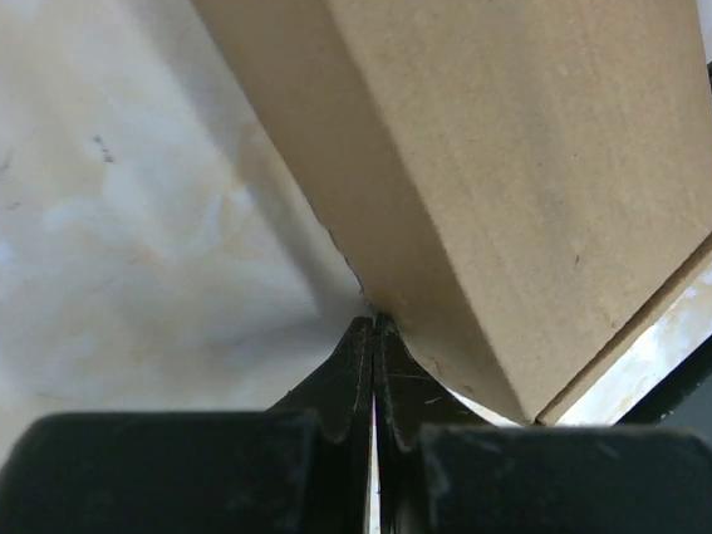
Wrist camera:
From the viewpoint of this photo, the spot at pixel (460, 186) is 9.6 centimeters away.
From the viewpoint of this photo, the spot at pixel (3, 204) is 10.5 centimeters away.
From the viewpoint of this photo, the spot at pixel (283, 405) is 8.3 centimeters away.
From the viewpoint of this photo, the spot at pixel (649, 380) is 23.4 centimeters away.
